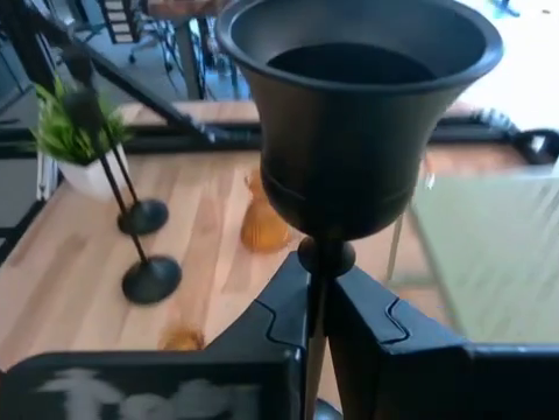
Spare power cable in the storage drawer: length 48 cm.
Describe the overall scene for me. A wrist camera looks over a light wooden tabletop, with a black gripper at the bottom and a black flared cup on a stem right in front of it. Further back are thin black stands, a potted green plant and a rounded orange-brown object, with a flat green surface on the right. Behind the table there's a room with what look like office chairs.
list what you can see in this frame A black cup-shaped holder at the gripper, two thin black stands with round bases, a plant in a white pot, an orange-brown object and a green panel on a wooden table.
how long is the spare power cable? 48 cm
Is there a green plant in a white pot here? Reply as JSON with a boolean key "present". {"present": true}
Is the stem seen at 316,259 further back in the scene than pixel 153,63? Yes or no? No
